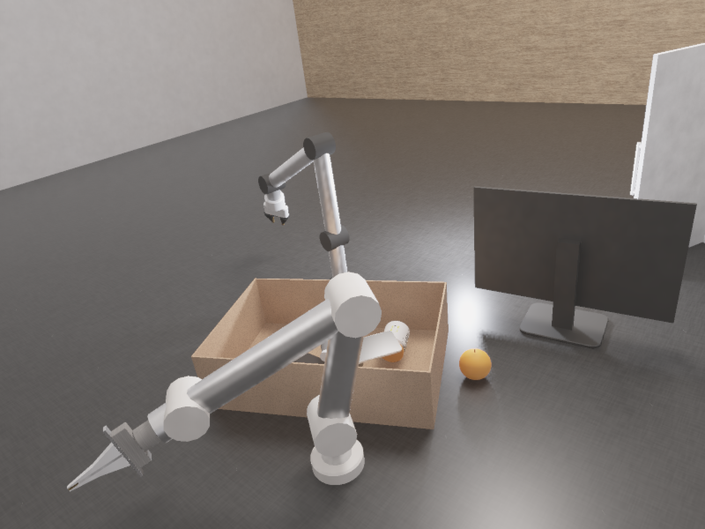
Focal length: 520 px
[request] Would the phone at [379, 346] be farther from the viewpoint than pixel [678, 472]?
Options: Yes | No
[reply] Yes
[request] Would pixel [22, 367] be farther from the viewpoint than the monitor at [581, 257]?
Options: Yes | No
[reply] Yes
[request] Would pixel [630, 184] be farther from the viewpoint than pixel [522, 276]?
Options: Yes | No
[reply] Yes
